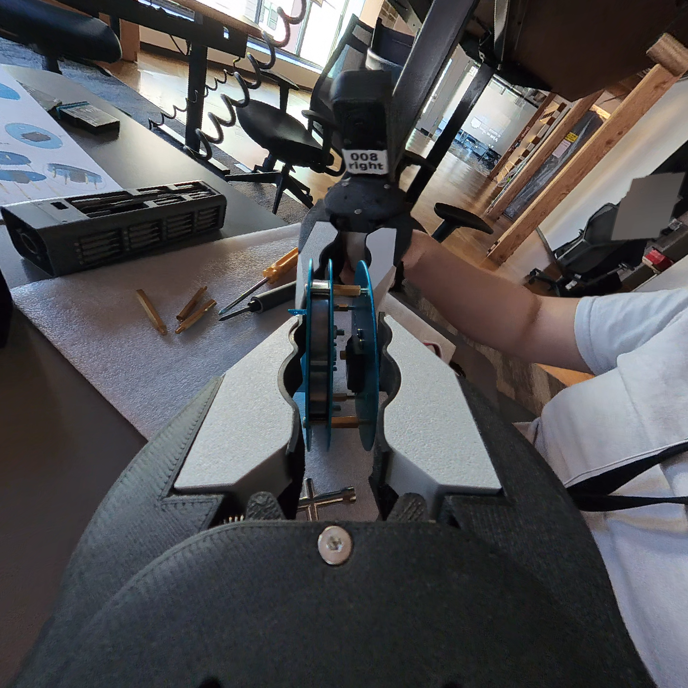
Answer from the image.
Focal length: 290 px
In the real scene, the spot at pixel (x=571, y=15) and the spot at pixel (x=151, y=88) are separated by 297.4 cm, point to point.
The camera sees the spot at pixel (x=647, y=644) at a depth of 17.6 cm.
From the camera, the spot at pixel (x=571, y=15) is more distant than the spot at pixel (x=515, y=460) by 52.4 cm.
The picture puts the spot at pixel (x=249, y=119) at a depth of 147.7 cm.
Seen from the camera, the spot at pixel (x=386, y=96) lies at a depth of 19.9 cm.
